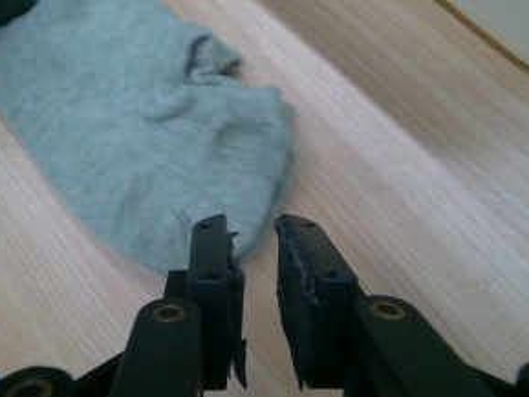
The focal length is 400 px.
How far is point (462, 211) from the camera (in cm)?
13.6
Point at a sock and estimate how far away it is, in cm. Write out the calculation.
Position in the image: (134, 119)
Opposite edges: (57, 192), (205, 29)
Apparent size = √((205 − 57)² + (192 − 29)²) = 220 px
Physical size ≈ 8.8 cm
Distance from the camera = focal length × physical size / apparent size = 400 × 8.8 / 220 = 16.0 cm
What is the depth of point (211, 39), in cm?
15.8
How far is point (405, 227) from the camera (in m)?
0.138
